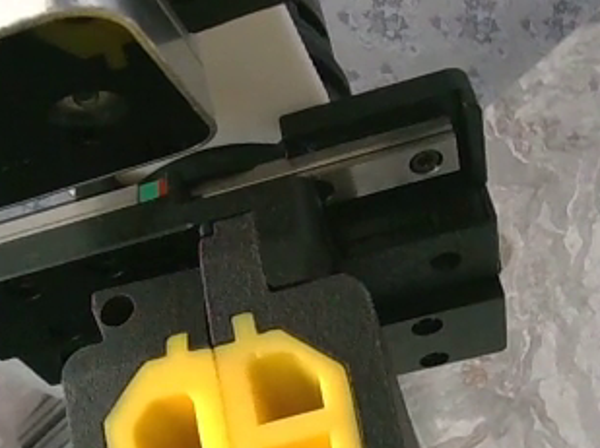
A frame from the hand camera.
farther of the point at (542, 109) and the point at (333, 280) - The point at (542, 109).
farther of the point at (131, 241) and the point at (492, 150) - The point at (492, 150).
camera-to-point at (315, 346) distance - 12.1 cm.
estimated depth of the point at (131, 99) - 9.3 cm.
